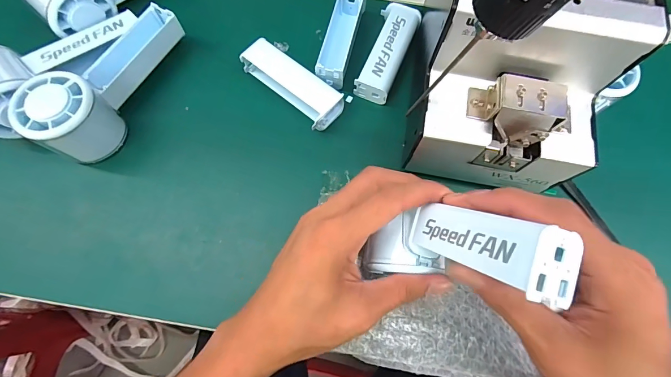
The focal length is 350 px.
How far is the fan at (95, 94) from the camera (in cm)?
30.4
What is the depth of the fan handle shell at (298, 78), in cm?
33.2
